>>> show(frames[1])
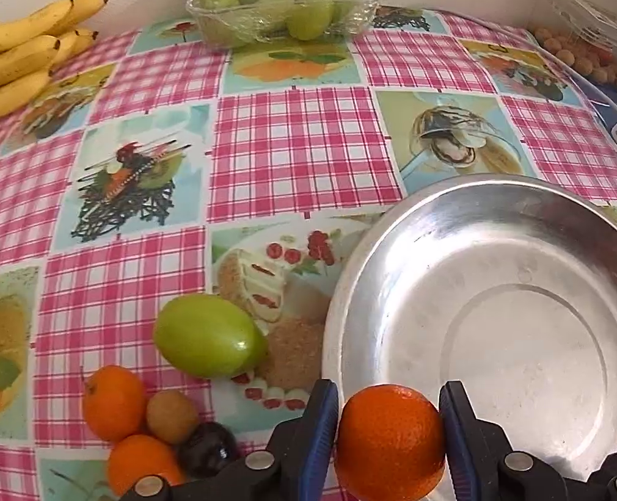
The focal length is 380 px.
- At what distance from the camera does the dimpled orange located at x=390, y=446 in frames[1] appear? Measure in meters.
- The estimated depth of the dimpled orange located at x=390, y=446 in frames[1] from the camera is 0.091 meters.
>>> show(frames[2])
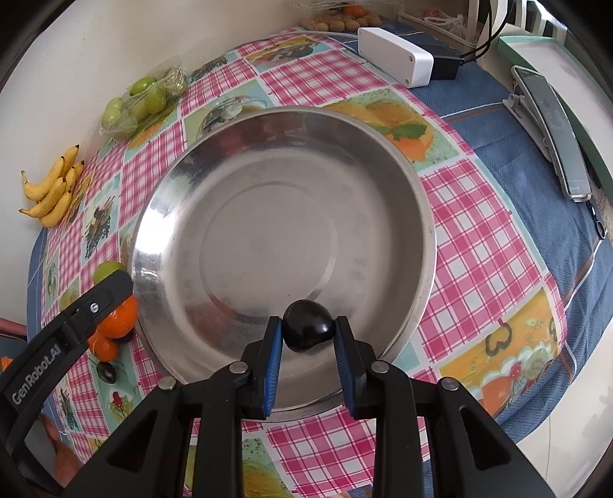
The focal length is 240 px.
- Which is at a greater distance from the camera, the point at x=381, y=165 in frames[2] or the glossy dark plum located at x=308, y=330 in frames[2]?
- Ranking the point at x=381, y=165 in frames[2] and the glossy dark plum located at x=308, y=330 in frames[2] by depth, the farther comes out as the point at x=381, y=165 in frames[2].
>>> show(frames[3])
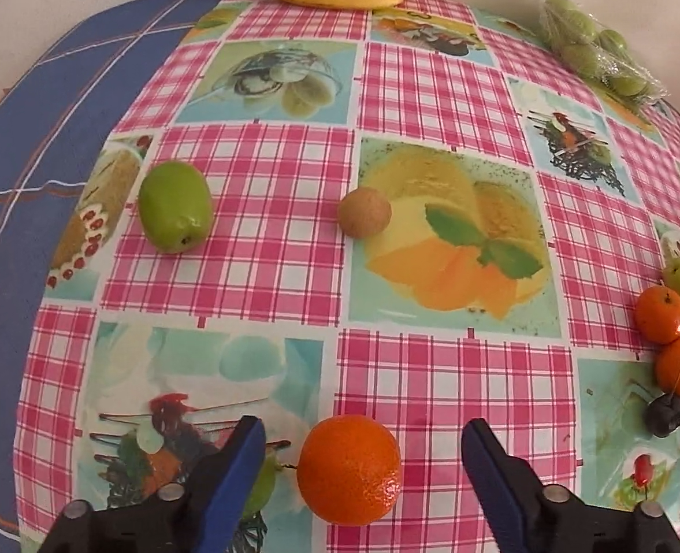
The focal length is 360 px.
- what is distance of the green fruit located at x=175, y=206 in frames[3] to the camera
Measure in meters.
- The green fruit located at x=175, y=206 in frames[3] appears at a camera distance of 0.146 meters.
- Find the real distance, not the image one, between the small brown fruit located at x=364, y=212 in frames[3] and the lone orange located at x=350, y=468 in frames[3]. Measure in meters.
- From the small brown fruit located at x=364, y=212 in frames[3] to the lone orange located at x=350, y=468 in frames[3] it is 0.109 meters.
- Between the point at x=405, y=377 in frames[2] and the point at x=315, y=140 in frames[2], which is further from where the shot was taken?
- Looking at the point at x=315, y=140 in frames[2] and the point at x=405, y=377 in frames[2], the one further back is the point at x=315, y=140 in frames[2].
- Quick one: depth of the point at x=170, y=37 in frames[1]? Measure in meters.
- The point at x=170, y=37 in frames[1] is at a depth of 0.365 meters.
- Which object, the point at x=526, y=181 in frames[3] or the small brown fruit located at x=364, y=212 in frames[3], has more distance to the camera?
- Seen from the camera, of the point at x=526, y=181 in frames[3] and the small brown fruit located at x=364, y=212 in frames[3] the further one is the point at x=526, y=181 in frames[3].
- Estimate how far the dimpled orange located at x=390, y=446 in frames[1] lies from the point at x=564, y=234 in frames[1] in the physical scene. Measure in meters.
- The vector from the point at x=564, y=234 in frames[1] to the dimpled orange located at x=390, y=446 in frames[1] has a length of 0.204 meters.
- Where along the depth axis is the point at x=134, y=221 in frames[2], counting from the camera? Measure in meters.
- The point at x=134, y=221 in frames[2] appears at a camera distance of 0.225 meters.
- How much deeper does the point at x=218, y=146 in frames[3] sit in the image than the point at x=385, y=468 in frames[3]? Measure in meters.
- The camera's distance to the point at x=218, y=146 in frames[3] is greater than its distance to the point at x=385, y=468 in frames[3] by 0.097 meters.
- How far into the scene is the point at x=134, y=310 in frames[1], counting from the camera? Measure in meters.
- Seen from the camera, the point at x=134, y=310 in frames[1] lies at a depth of 0.202 meters.
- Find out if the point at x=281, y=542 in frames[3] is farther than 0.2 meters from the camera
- no
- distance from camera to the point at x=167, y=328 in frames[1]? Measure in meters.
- The estimated depth of the point at x=167, y=328 in frames[1] from the camera is 0.163 meters.
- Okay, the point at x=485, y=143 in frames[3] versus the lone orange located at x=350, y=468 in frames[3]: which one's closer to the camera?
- Looking at the point at x=485, y=143 in frames[3] and the lone orange located at x=350, y=468 in frames[3], the camera sits closer to the lone orange located at x=350, y=468 in frames[3].
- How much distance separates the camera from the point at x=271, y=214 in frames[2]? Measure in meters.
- The estimated depth of the point at x=271, y=214 in frames[2] from the camera is 0.185 meters.
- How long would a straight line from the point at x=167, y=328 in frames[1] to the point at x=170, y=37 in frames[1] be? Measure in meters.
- A straight line from the point at x=167, y=328 in frames[1] to the point at x=170, y=37 in frames[1] would be 0.361 meters long.
